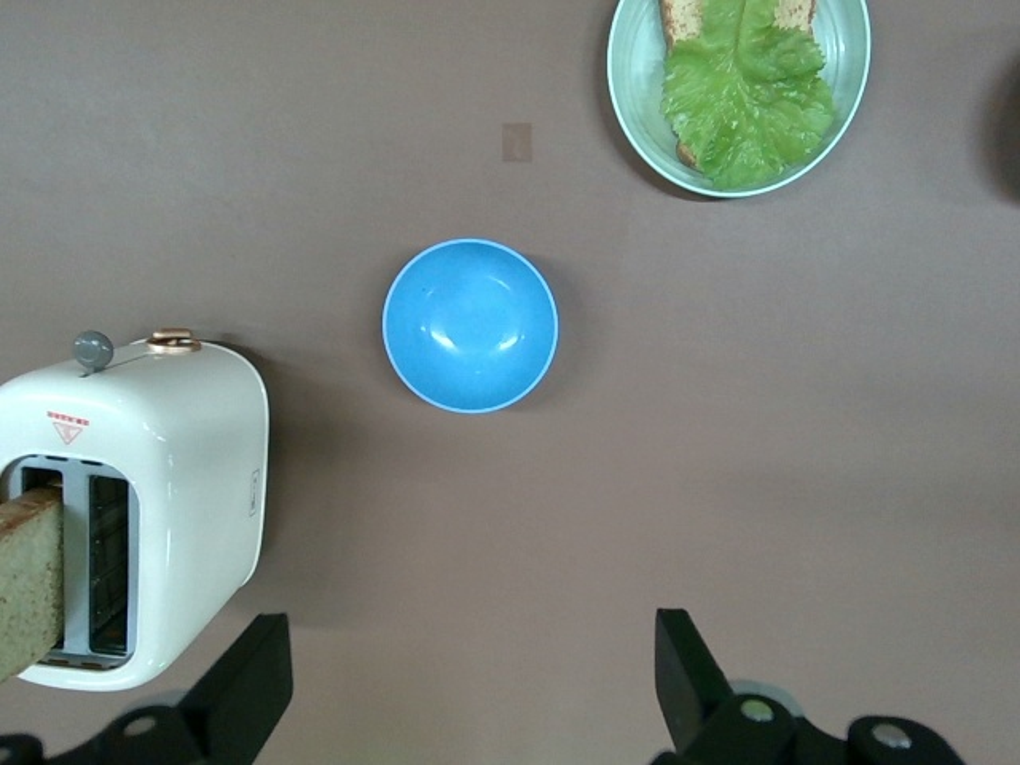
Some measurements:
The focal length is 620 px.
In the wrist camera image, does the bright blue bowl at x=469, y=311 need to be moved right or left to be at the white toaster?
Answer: left
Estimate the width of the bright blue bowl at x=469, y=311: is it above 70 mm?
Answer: yep
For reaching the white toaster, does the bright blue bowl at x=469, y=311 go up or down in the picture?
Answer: down
